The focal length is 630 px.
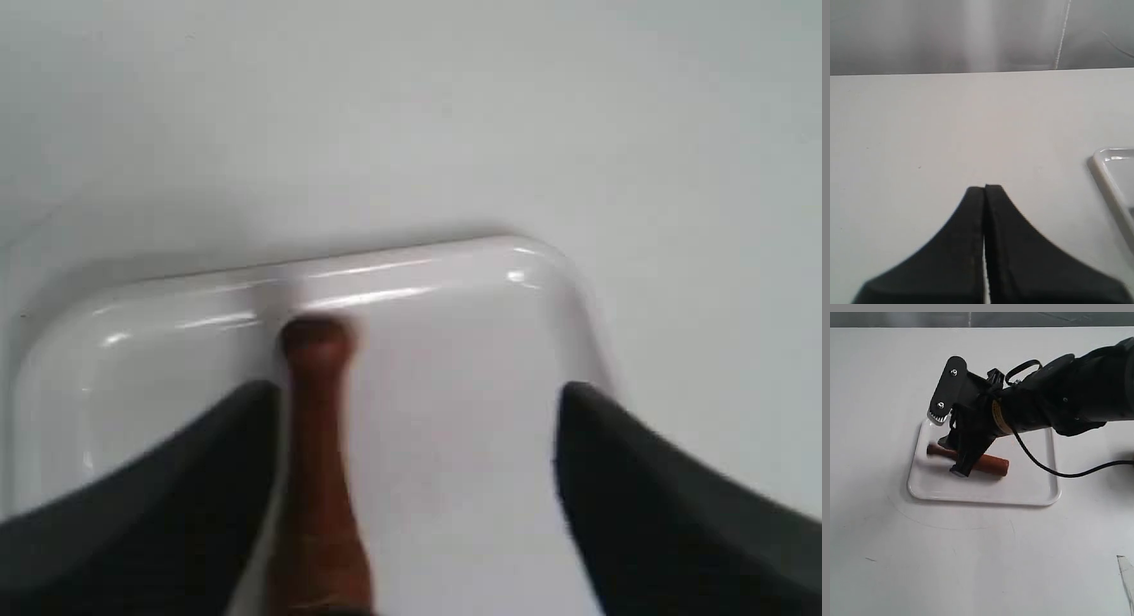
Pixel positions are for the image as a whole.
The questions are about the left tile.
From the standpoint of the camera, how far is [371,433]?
21.7 cm

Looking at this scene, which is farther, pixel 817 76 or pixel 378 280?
pixel 817 76

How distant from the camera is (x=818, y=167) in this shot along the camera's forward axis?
0.337m

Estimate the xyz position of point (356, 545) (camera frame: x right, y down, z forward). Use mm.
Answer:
(-17, 82, 199)

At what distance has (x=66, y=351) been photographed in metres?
0.201

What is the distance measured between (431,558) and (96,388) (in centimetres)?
12.0

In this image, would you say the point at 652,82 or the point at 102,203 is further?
the point at 652,82

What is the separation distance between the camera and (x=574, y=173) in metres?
0.289

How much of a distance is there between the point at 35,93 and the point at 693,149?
28.9 cm

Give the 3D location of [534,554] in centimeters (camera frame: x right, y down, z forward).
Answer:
(4.3, 9.2, 21.6)

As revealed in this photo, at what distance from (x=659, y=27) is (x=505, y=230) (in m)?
0.171

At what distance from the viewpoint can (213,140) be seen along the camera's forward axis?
246 millimetres

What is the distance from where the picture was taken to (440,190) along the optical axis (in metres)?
0.265

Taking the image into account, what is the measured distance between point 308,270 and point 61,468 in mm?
99

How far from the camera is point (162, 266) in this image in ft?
0.726

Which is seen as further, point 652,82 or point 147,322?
point 652,82

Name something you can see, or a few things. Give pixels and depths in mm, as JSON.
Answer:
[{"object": "pestle", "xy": [317, 443], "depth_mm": 207}, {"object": "tray", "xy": [450, 266], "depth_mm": 251}]

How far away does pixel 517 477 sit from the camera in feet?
0.738
